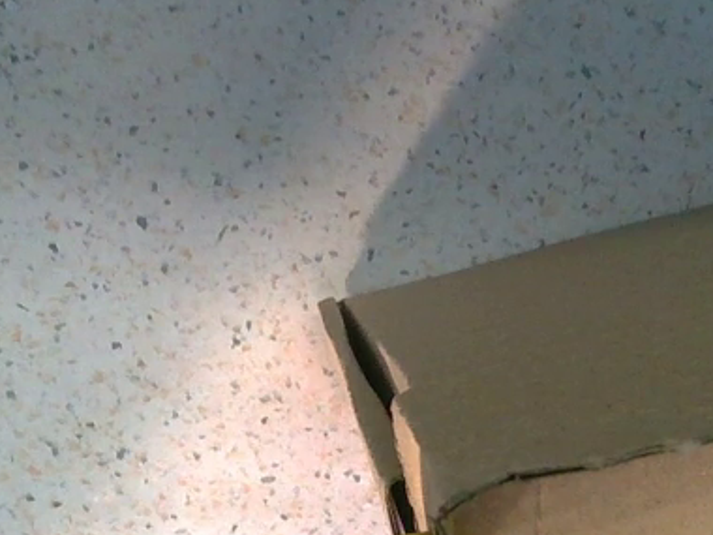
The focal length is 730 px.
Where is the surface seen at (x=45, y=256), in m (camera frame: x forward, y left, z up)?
(0.239, 0.096, 0.003)

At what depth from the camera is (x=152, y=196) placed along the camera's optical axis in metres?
0.24

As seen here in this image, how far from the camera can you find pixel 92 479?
241 millimetres

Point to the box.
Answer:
(698, 331)

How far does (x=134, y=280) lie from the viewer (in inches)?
9.48

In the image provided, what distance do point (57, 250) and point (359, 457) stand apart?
117mm

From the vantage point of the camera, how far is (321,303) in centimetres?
24.3

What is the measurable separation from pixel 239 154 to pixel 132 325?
0.06m

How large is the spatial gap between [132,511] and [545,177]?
176 millimetres

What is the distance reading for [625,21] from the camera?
0.25m

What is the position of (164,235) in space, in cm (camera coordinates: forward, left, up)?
(24.1, 6.0, 1.0)

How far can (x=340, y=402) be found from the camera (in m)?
0.24

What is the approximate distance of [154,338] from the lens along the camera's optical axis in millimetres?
241

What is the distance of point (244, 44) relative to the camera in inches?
9.50

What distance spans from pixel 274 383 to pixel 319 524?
0.166ft
